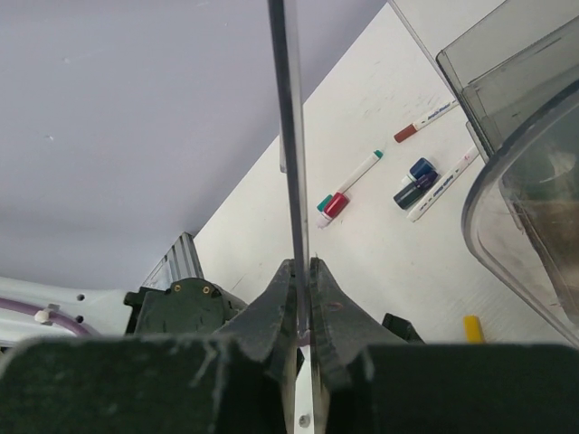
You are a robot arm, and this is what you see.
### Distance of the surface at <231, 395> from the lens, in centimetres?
3.7 cm

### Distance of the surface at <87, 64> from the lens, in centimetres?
63.4 cm

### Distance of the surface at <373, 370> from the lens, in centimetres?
3.3 cm

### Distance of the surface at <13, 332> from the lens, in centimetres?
31.0 cm

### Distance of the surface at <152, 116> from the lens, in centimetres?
71.1 cm

